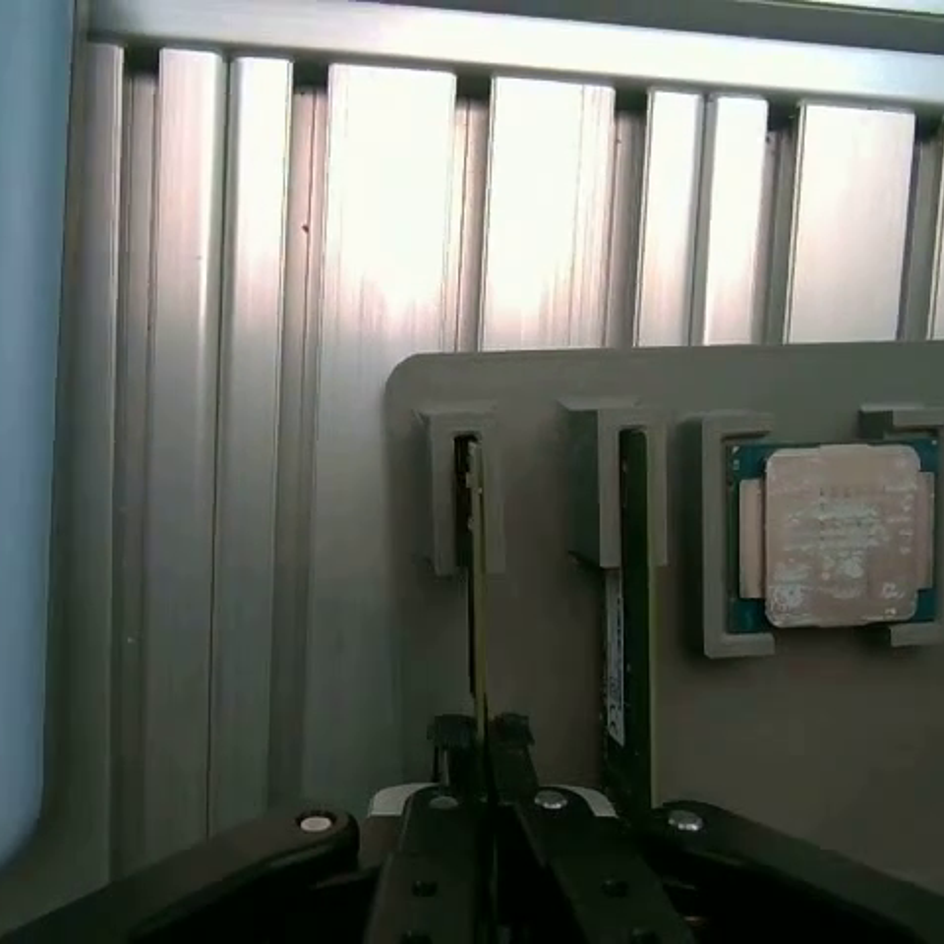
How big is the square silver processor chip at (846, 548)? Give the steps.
Physical size ≈ 4.3 cm
Edge pixels: (846, 445), (846, 624)
Size in pixels = 624 − 445 = 179 px
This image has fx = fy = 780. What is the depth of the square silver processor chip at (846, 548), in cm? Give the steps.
Depth = focal length × physical size ÷ size in pixels = 780 × 4.3 ÷ 179 = 18.7 cm
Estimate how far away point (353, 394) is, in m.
0.191
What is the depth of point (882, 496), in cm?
18.2
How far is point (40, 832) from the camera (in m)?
0.194
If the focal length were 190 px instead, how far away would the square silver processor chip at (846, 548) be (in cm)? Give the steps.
Depth = focal length × physical size ÷ size in pixels = 190 × 4.3 ÷ 179 = 4.6 cm
